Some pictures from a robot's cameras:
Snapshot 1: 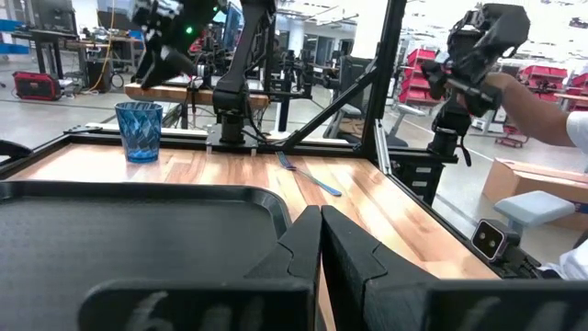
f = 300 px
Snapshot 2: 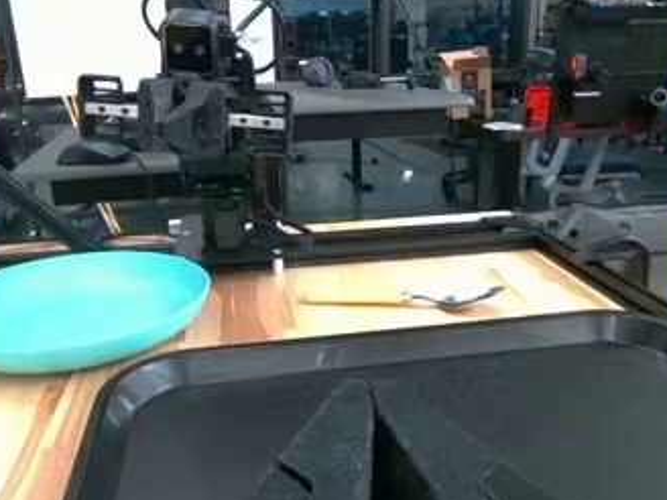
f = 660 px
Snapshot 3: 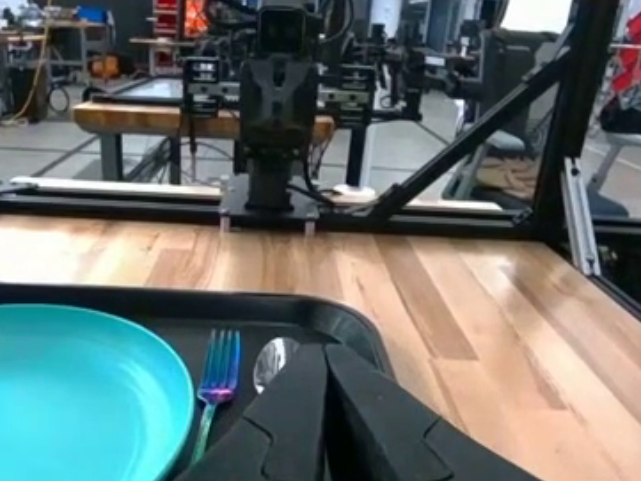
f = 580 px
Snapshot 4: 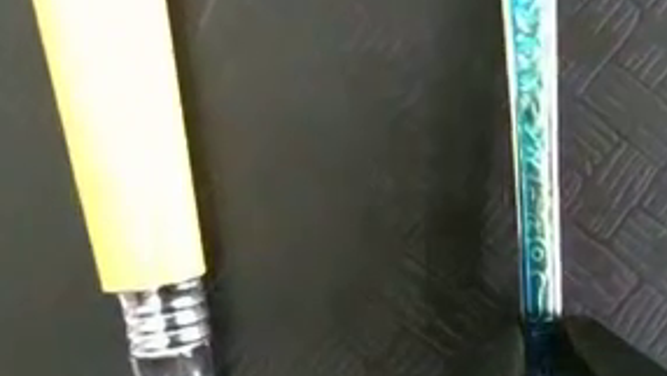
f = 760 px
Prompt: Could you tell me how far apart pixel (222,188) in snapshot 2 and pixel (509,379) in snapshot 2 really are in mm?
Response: ~394 mm

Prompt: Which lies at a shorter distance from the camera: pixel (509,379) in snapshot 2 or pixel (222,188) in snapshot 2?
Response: pixel (509,379) in snapshot 2

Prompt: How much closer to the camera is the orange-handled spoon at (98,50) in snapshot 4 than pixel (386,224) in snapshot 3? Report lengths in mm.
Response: 650 mm

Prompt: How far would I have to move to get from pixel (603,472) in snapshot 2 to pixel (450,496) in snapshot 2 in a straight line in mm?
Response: ~363 mm

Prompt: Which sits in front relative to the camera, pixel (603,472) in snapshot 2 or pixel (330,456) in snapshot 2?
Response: pixel (330,456) in snapshot 2

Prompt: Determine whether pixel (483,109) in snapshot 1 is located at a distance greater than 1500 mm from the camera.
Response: no

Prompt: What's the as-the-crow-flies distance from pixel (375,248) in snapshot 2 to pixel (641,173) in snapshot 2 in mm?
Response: ~3384 mm

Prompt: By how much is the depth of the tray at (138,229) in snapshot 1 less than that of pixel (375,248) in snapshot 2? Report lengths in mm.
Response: 381 mm

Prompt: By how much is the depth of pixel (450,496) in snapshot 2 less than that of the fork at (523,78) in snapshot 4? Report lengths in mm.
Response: 35 mm

